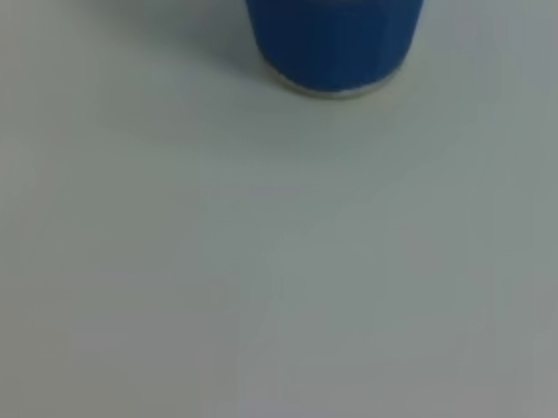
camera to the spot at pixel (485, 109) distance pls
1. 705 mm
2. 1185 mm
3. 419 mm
3
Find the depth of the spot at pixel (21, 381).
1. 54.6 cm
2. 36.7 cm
2
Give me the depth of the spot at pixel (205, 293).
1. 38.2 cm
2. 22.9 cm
1
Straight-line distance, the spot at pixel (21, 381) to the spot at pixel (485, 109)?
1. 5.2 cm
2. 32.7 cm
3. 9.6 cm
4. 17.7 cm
4
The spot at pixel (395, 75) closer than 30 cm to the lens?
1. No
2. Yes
1
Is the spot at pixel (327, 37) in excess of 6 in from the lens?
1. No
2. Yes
2
